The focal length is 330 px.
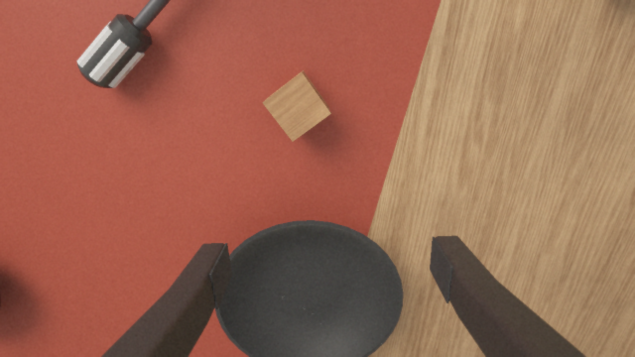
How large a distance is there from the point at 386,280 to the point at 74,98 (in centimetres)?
24.6

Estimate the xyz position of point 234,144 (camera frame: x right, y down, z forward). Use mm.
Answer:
(-57, -23, 230)

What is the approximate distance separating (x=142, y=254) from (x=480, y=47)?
28.1 centimetres

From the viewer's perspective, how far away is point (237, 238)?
0.255m

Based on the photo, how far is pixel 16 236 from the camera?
0.252 metres

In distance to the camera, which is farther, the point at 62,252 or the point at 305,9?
the point at 62,252

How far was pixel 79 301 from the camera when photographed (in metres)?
0.274

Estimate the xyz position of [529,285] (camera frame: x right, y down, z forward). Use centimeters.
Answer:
(17.4, 8.7, 27.5)

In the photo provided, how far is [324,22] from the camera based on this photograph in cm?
20.4

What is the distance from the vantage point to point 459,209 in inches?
9.84

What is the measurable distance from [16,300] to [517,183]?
1.322ft

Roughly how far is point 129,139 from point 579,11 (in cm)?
29.8

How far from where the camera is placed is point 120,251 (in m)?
0.258

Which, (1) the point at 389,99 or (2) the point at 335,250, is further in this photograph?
(2) the point at 335,250

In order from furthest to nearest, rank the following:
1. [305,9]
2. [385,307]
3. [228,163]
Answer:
[385,307]
[228,163]
[305,9]

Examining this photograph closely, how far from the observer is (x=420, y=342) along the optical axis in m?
0.294

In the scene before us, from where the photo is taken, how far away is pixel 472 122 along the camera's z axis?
227 millimetres

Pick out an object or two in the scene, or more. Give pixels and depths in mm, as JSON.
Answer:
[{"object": "block", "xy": [297, 106], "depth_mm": 193}, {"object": "screwdriver", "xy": [119, 47], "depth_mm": 186}, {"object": "bowl", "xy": [311, 293], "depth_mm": 269}]
